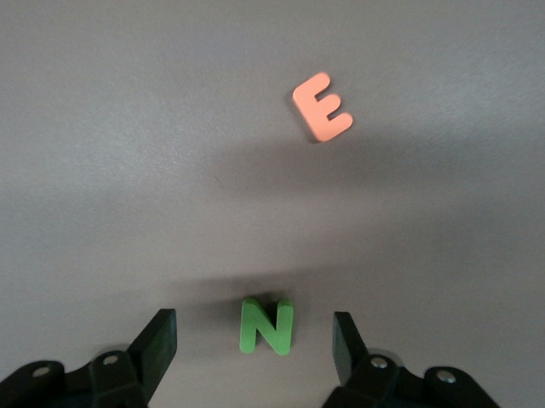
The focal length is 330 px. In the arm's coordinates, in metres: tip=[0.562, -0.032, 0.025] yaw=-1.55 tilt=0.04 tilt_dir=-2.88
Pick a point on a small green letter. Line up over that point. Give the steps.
Small green letter: at (254, 320)
Going straight down, the gripper lands at: (256, 311)
Error right in the picture ~ -0.002 m
Error up in the picture ~ -0.005 m
Picture right, in the arm's axes = (cos(yaw), sin(yaw)) = (cos(-1.55), sin(-1.55)) = (0.021, -1.000)
Picture up, in the arm's axes = (-sin(yaw), cos(yaw)) = (1.000, 0.021)
Move = error right * picture right + error up * picture up = -0.002 * (0.021, -1.000) + (-0.005) * (1.000, 0.021) = (-0.005, 0.002) m
New position = tip + move = (0.562, -0.032) + (-0.005, 0.002) = (0.557, -0.030) m
Distance to move = sqrt((-0.005)**2 + 0.002**2) = 0.005 m
Lined up already (within 0.02 m)? 0.005 < 0.02, so yes
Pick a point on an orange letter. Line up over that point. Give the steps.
Orange letter: at (315, 110)
Going straight down, the gripper lands at: (256, 311)
Error right in the picture ~ 0.034 m
Error up in the picture ~ 0.110 m
Picture right, in the arm's axes = (cos(yaw), sin(yaw)) = (cos(-1.55), sin(-1.55)) = (0.021, -1.000)
Picture up, in the arm's axes = (-sin(yaw), cos(yaw)) = (1.000, 0.021)
Move = error right * picture right + error up * picture up = 0.034 * (0.021, -1.000) + 0.110 * (1.000, 0.021) = (0.111, -0.032) m
New position = tip + move = (0.562, -0.032) + (0.111, -0.032) = (0.673, -0.064) m
Distance to move = sqrt(0.111**2 + (-0.032)**2) = 0.116 m
Lined up already (within 0.02 m)? 0.116 >= 0.02, so no
